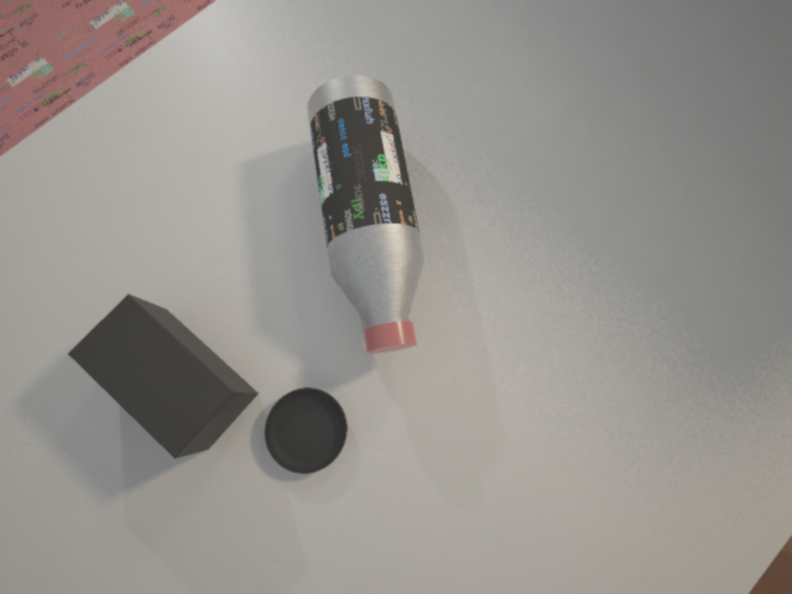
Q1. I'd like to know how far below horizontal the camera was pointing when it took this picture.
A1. 77 deg

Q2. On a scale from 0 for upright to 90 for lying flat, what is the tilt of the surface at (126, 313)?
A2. 90 deg

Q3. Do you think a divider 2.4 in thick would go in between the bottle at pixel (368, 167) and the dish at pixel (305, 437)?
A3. No

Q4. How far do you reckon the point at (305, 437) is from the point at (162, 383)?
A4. 3.5 in

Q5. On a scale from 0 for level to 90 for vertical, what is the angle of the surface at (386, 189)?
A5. 24 deg

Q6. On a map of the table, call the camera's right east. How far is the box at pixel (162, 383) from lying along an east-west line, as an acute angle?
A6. 40 deg

